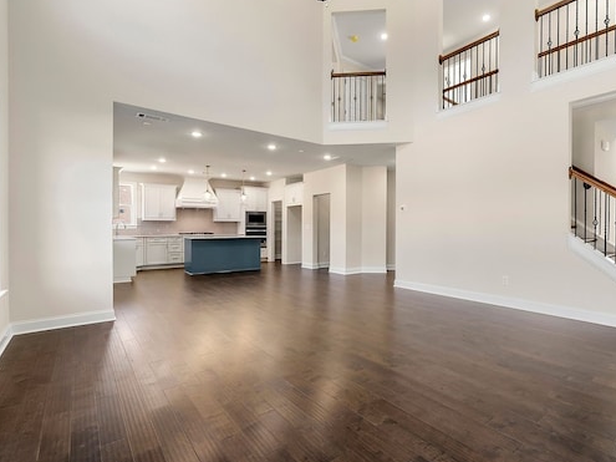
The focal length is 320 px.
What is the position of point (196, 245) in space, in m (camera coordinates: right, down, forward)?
(-2.64, 0.36, 8.05)

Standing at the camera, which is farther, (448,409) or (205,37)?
(205,37)

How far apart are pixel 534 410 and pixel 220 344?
8.35 ft

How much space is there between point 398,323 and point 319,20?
216 inches

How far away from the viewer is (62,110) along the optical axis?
3806mm

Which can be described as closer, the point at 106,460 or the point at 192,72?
the point at 106,460

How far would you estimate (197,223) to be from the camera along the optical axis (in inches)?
422

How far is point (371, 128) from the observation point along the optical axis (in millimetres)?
5780

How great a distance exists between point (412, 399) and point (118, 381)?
206 cm

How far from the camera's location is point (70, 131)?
3.84 metres

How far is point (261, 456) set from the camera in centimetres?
154

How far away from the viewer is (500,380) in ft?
7.00

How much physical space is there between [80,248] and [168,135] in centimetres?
252

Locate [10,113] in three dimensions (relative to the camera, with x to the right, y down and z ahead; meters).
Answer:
(-2.99, -1.20, 3.60)

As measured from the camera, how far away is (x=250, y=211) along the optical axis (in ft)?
36.3

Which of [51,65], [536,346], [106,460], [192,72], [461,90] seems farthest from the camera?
[461,90]

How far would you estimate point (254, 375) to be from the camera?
2.42m

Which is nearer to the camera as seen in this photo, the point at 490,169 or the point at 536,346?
the point at 536,346

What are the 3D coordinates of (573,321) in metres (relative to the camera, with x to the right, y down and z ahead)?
(3.12, 1.07, 3.39)

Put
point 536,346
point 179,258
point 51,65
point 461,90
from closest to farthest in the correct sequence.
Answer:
point 536,346
point 51,65
point 461,90
point 179,258

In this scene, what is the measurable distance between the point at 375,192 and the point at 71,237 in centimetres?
609

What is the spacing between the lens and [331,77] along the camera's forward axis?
19.3 ft

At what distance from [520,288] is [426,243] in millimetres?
1679
